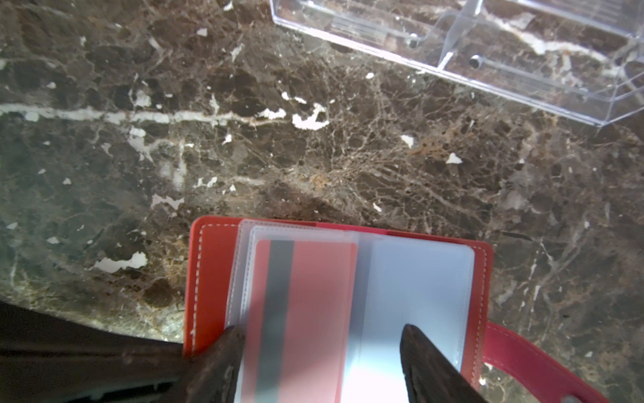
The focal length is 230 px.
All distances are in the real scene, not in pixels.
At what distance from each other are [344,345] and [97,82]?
19.9 cm

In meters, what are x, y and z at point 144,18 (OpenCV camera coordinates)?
(-0.102, -0.104, 0.132)

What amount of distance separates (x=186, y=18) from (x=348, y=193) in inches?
5.29

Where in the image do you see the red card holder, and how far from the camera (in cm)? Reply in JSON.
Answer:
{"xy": [209, 279], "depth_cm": 8.6}

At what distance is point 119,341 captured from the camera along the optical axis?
0.248 feet

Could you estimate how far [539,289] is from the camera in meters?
0.129

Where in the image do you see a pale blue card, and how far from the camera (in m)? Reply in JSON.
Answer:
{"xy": [418, 296], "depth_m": 0.120}

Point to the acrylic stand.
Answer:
[488, 45]

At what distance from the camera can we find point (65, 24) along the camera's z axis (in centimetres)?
13.3

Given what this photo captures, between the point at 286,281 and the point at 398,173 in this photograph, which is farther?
the point at 398,173

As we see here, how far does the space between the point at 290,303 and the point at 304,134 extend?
86mm

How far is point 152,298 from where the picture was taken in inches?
5.25

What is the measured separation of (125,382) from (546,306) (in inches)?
7.82

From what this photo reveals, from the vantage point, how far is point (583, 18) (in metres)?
0.128

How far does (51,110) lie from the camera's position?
13.3 cm

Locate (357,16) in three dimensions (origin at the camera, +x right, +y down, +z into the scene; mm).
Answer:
(21, -103, 130)

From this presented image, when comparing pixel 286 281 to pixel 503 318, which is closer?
pixel 286 281

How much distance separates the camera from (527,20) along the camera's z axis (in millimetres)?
128

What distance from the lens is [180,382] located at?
63 mm
